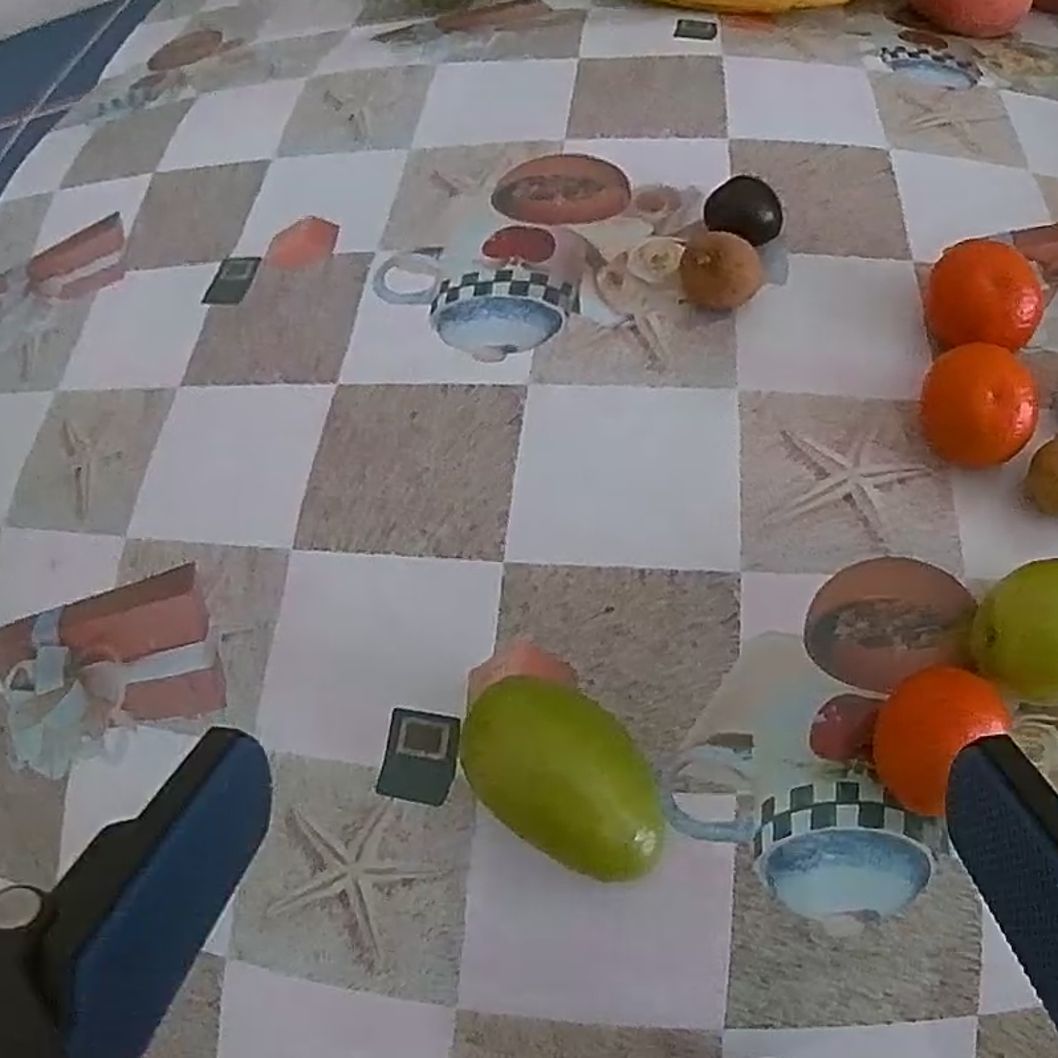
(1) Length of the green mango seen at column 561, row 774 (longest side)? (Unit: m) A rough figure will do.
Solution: 0.06
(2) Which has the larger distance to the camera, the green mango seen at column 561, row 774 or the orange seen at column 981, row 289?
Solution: orange
